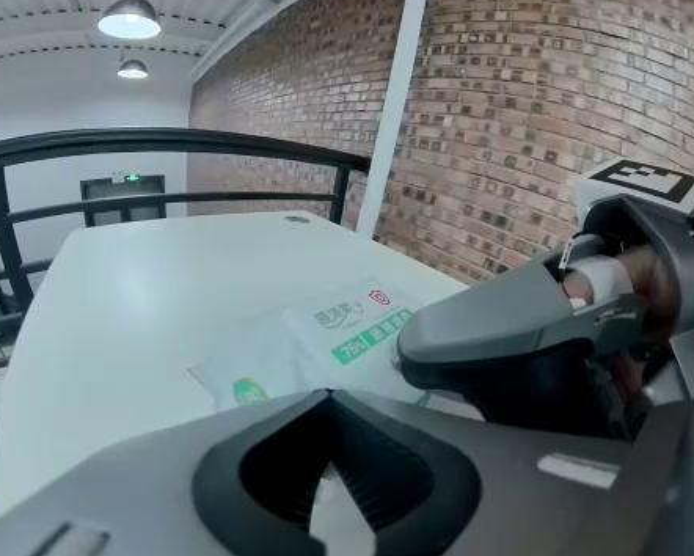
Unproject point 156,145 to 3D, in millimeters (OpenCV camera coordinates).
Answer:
(-596, -422, 558)

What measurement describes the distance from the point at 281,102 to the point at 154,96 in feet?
14.415

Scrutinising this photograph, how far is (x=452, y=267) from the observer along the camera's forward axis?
3.545 feet

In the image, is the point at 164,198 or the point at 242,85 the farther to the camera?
the point at 242,85

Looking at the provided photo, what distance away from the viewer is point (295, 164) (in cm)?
174.2

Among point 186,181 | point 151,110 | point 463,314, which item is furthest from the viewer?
point 186,181

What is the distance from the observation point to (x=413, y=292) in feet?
1.161

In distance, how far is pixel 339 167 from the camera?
1136mm

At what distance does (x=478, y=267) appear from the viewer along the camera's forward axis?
39.29 inches

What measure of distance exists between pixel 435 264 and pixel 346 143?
91.4 cm

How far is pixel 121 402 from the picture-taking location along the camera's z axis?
0.362 feet

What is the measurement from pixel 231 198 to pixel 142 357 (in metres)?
0.843

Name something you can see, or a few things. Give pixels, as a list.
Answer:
- pack (316,344)

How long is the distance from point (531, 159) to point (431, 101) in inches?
21.20

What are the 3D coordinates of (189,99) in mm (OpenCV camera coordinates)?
(-3432, -3972, 3857)

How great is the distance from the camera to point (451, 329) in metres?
0.088

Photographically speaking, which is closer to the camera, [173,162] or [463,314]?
[463,314]

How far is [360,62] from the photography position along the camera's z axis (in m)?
1.145
